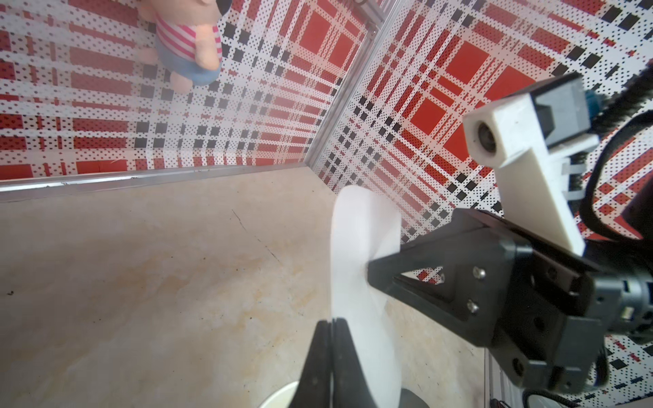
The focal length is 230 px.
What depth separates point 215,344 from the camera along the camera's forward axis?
30.4 cm

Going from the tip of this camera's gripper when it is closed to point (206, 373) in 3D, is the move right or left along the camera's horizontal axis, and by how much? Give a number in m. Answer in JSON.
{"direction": "left", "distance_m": 0.150}

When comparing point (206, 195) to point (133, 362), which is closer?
point (133, 362)

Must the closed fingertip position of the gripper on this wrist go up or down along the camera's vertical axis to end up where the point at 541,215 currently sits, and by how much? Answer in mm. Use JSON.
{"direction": "up", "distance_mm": 43}

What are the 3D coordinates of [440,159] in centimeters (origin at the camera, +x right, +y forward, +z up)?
(31.4, 65.4, 11.2)

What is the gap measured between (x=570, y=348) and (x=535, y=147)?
0.302ft

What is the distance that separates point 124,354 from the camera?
0.255 meters

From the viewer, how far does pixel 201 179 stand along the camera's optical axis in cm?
50.8

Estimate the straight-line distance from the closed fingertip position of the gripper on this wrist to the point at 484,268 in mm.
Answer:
96

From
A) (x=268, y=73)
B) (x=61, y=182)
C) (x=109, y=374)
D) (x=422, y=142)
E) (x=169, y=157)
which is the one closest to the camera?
(x=109, y=374)

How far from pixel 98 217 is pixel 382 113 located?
696 mm

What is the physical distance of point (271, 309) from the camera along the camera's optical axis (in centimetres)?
37.6

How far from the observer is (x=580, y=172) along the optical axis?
4.80 inches

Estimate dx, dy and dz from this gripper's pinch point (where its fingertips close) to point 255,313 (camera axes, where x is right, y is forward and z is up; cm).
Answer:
(-11.7, 26.3, -11.4)

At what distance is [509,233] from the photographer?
0.136 meters

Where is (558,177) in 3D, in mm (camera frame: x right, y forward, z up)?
(119, 119, 12)

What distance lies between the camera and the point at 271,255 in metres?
0.456

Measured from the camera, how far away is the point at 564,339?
108 mm

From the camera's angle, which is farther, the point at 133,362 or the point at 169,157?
the point at 169,157

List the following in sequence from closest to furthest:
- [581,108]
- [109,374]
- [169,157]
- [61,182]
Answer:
[581,108]
[109,374]
[61,182]
[169,157]

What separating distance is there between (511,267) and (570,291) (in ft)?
0.077

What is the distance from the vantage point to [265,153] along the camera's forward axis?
698 millimetres

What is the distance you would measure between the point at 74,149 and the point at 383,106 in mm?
708

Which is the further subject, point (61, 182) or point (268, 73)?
point (268, 73)

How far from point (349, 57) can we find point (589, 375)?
0.755m

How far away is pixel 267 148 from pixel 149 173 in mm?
312

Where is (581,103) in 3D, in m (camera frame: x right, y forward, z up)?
(0.122, 0.112, 0.045)
